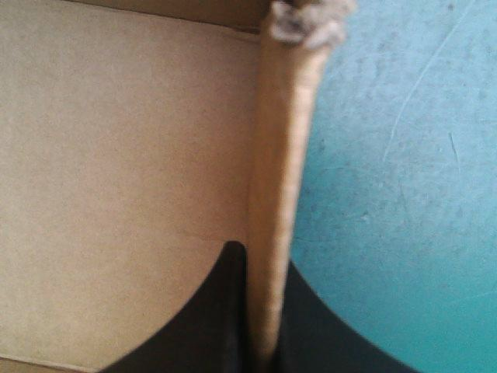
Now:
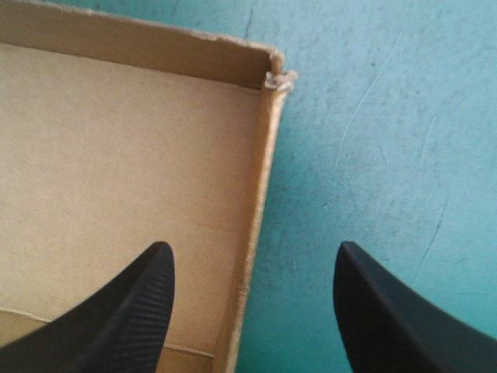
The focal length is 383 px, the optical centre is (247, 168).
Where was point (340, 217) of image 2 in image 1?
[384, 231]
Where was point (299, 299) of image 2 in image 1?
hidden
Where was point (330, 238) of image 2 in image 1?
[369, 258]
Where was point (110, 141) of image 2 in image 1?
[54, 120]
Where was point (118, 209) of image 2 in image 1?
[72, 216]
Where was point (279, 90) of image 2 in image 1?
moved
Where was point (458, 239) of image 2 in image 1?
out of view
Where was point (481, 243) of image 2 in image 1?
out of view
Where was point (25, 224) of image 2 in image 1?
out of view
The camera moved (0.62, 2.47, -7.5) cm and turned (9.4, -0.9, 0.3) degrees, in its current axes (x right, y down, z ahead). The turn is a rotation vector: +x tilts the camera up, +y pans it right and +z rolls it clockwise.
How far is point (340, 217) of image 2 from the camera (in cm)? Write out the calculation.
Match in image 1: (384, 231)
Lens distortion: small
Without the rotation = (384, 231) rotated by (-9.4, 0.9, -0.3) degrees = (397, 298)
Shift in y = 298 - 217 = 81 px
Pixels from centre = 298 - 168 = 130 px
Depth = (focal length · move down - pixels from centre · move ahead) / shift = (383 · 2.47 - 130 · (-7.5)) / 81 = (946.01 - (-975)) / 81 = 1921.01 / 81 = 23.7 cm
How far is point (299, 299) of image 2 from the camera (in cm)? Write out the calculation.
Match in image 1: hidden, so can't triangulate
Estimated depth ≈ 24.4 cm
